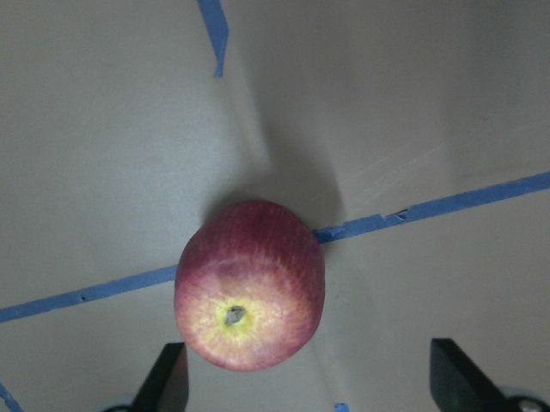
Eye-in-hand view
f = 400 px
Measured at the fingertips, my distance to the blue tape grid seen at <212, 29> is 5.8 inches.
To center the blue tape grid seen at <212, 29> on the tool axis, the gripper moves 1.6 inches to the left and 5.3 inches up.
